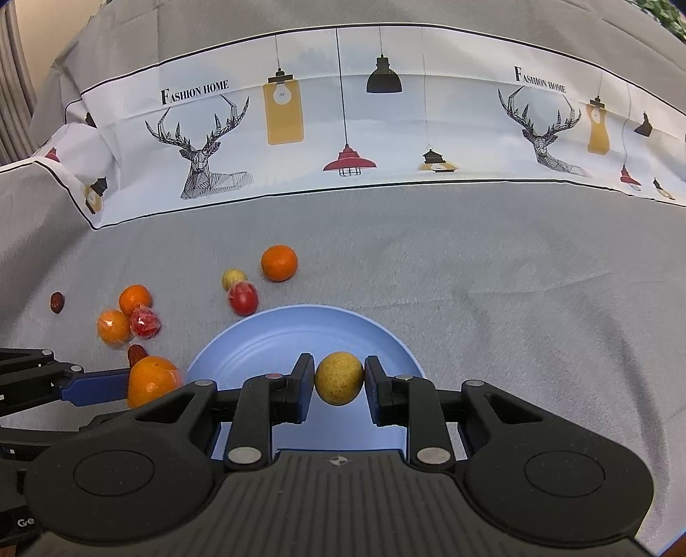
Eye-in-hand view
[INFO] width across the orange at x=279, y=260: 1.5 inches
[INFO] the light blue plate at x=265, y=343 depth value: 10.9 inches
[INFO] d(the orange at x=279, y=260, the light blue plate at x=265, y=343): 3.6 inches
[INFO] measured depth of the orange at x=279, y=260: 12.9 inches
